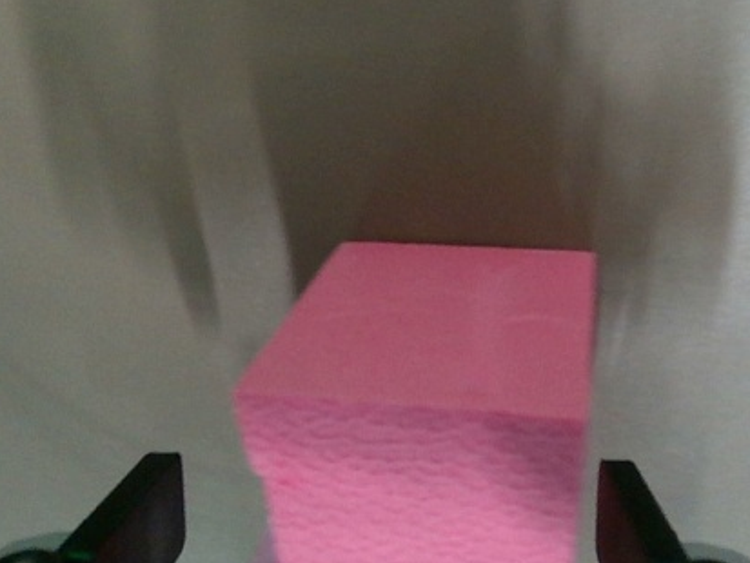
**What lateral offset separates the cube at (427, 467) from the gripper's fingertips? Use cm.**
0.9 cm to the right

